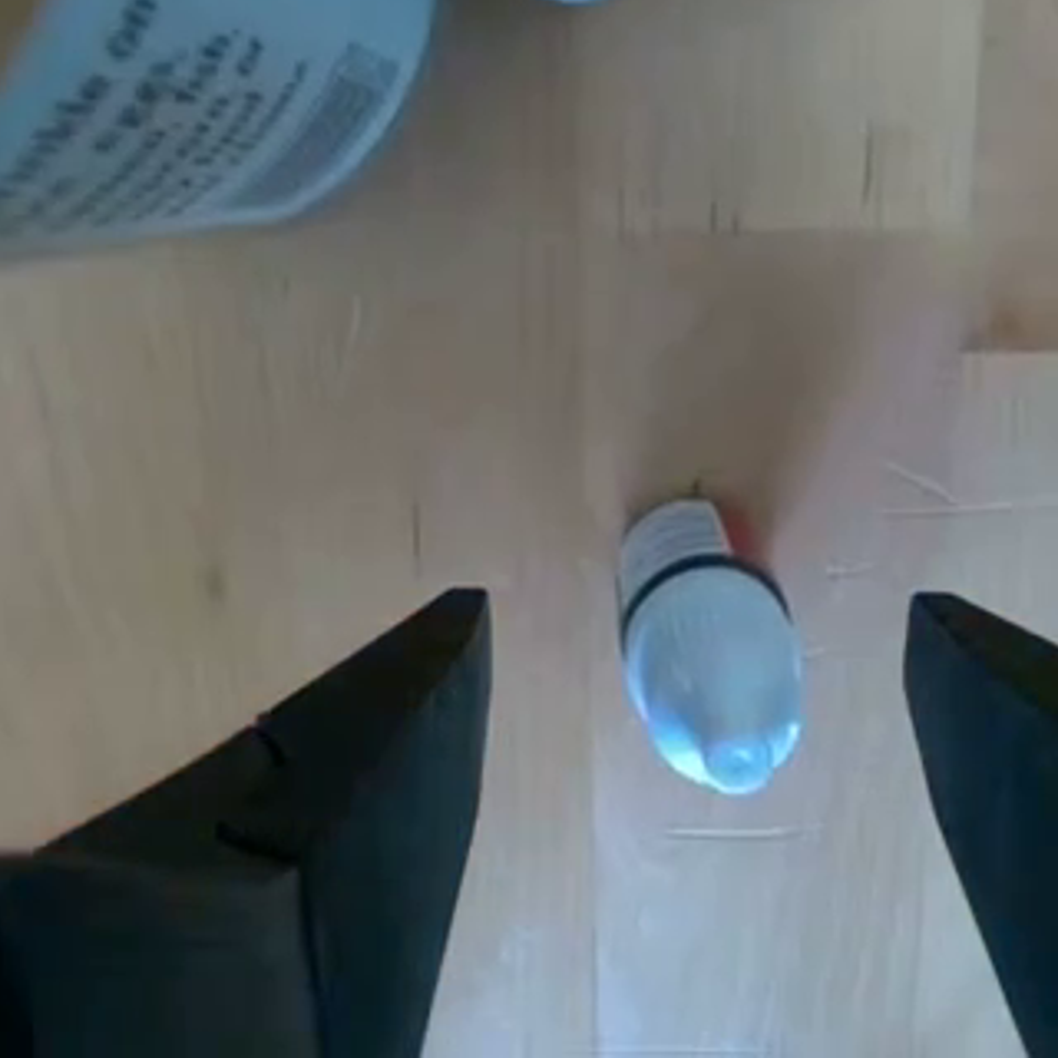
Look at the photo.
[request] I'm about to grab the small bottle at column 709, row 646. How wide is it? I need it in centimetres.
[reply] approximately 1.8cm
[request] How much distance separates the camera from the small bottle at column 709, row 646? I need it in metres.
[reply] approximately 0.104m
